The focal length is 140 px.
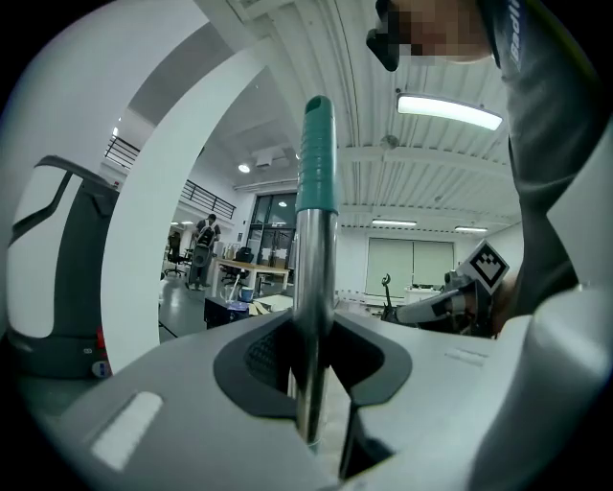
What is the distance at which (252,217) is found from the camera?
7.421m

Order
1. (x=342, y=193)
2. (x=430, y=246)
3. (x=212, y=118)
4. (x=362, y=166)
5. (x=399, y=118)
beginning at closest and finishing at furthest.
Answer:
(x=212, y=118), (x=399, y=118), (x=362, y=166), (x=342, y=193), (x=430, y=246)

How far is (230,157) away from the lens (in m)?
5.609

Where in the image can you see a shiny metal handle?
(313, 317)

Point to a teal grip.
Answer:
[316,154]

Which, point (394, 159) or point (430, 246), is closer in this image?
point (394, 159)

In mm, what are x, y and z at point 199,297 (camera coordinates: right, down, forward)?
(-1963, 1035, 2137)

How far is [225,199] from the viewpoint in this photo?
6.867 m

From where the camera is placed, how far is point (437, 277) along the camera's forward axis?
166.00 inches

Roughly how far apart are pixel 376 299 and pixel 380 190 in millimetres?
3688

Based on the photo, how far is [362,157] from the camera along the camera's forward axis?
180.2cm

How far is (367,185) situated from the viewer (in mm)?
2741

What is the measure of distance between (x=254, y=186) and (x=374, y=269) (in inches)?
271.26

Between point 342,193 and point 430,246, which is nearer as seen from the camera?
point 342,193

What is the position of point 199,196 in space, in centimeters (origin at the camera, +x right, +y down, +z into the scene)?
(-492.8, -199.3, 547.2)

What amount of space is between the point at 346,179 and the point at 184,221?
249.71 inches

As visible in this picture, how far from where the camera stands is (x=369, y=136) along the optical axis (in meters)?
1.607

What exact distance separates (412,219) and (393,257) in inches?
73.15

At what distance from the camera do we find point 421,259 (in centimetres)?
454.9
